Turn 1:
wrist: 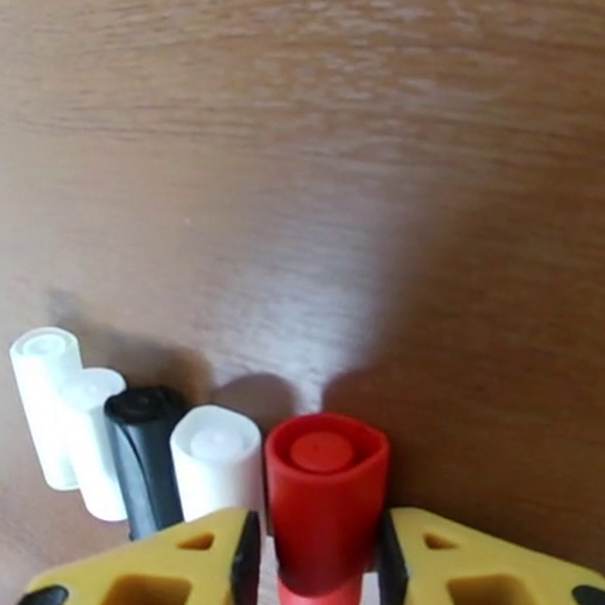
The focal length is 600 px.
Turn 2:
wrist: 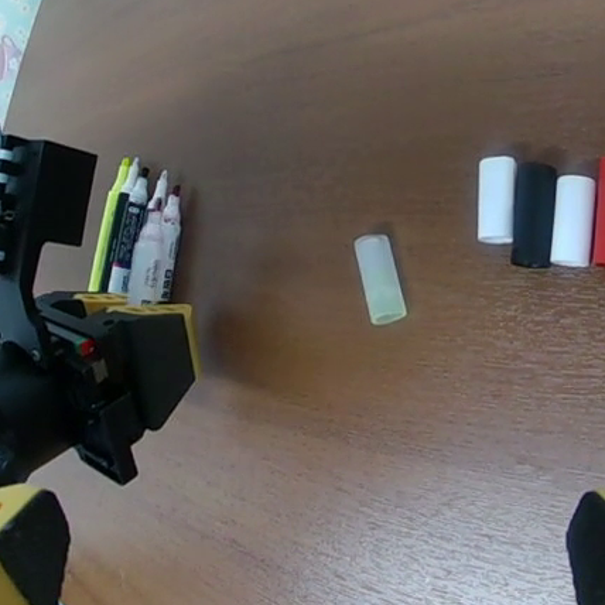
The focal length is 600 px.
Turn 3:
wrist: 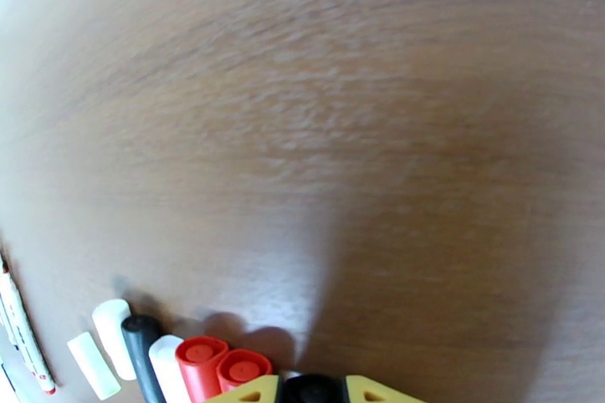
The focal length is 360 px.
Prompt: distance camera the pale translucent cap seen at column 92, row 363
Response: 14.1 centimeters

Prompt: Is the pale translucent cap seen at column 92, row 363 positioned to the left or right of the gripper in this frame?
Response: left

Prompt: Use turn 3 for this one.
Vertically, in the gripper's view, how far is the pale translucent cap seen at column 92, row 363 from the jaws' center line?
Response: down 5.3 centimeters

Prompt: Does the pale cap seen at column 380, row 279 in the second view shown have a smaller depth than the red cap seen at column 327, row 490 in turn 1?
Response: no

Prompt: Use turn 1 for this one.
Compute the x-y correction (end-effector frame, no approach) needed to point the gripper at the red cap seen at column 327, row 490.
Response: left 0.3 centimeters and up 1.7 centimeters

